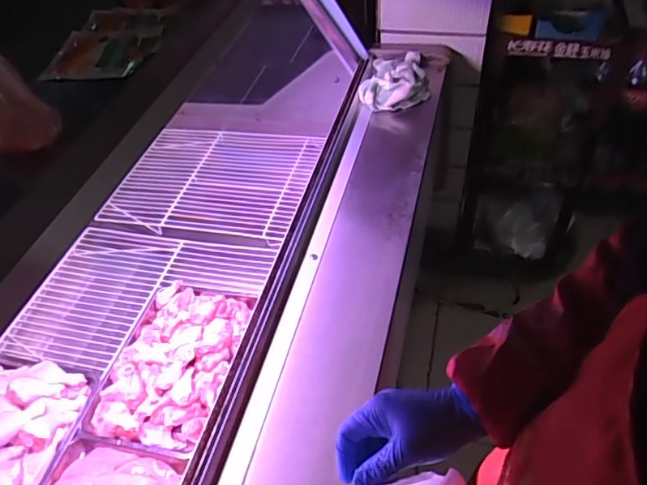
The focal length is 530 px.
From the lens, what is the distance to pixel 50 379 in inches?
42.61

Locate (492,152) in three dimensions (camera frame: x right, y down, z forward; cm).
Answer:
(53.8, -28.5, 169.1)

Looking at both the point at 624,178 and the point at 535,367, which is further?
the point at 624,178

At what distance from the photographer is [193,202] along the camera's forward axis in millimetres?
1560

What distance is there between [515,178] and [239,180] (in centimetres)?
91.4

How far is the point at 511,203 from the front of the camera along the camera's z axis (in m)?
1.83

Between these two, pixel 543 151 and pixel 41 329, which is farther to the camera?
pixel 543 151

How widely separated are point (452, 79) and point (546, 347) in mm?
1101

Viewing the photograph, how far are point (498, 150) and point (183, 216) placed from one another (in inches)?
39.27

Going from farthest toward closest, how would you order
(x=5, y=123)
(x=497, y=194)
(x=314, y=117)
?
(x=497, y=194)
(x=314, y=117)
(x=5, y=123)

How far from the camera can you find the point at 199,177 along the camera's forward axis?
162.5 cm

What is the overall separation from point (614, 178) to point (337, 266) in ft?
4.52

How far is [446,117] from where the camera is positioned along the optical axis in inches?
59.86

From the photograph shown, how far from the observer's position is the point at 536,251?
1.89 m

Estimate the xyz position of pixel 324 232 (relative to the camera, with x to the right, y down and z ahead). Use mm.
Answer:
(2, -19, 1021)

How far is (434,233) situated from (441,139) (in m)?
0.36

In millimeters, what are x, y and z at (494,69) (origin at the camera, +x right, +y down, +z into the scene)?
(472, -478, 1469)

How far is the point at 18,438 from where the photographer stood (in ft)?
3.27

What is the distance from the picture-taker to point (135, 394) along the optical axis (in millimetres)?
1025

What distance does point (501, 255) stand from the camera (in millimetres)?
1896

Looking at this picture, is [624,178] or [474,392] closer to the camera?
[474,392]

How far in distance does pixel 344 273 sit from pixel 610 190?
4.533 ft

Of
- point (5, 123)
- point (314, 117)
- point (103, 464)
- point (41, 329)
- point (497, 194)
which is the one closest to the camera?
point (5, 123)
